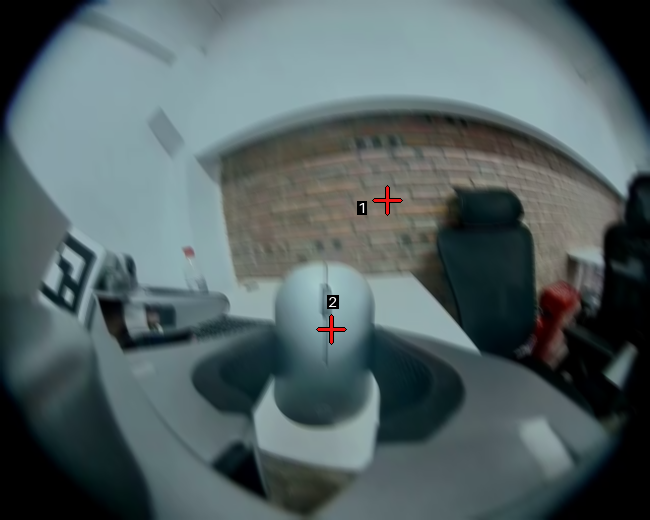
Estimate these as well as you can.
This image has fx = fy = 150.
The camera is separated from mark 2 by 7.7 cm.
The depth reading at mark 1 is 57.1 cm.
